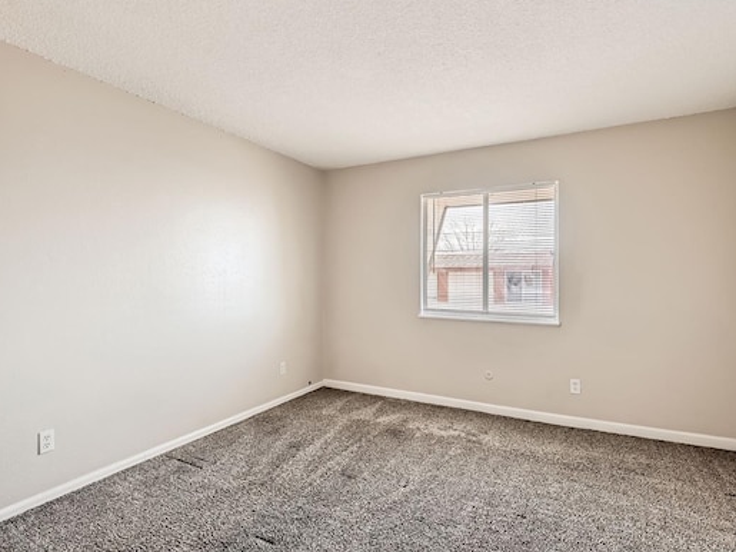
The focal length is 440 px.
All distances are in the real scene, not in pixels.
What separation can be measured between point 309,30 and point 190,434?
9.25ft

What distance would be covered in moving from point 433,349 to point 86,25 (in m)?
3.62

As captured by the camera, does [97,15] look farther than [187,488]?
No

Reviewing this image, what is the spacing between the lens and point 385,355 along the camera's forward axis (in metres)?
4.56

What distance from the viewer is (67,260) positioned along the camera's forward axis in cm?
242

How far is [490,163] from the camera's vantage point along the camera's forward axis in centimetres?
406

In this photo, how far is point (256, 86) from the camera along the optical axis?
271cm

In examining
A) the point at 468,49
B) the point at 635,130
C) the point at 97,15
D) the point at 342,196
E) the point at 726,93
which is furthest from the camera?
the point at 342,196

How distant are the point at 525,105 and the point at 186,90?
2.29 metres

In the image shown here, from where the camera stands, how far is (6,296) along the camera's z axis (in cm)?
214

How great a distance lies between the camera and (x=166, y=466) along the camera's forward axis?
9.06ft

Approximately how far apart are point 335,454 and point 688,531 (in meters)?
1.97

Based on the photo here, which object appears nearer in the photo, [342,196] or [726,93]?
[726,93]

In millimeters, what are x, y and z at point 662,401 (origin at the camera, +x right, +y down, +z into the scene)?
(2231, 952, 3486)

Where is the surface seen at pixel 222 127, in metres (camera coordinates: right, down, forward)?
(-1.19, -1.20, 3.44)

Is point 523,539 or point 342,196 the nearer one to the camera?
point 523,539

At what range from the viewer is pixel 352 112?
3.17 meters

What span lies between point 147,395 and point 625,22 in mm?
3448

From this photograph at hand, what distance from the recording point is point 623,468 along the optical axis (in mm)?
2957

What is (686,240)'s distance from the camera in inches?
134

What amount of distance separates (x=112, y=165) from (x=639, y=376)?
13.5ft

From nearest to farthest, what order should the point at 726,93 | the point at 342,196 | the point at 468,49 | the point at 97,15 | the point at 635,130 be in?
the point at 97,15
the point at 468,49
the point at 726,93
the point at 635,130
the point at 342,196

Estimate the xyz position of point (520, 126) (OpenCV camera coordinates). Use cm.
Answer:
(120, -118, 352)
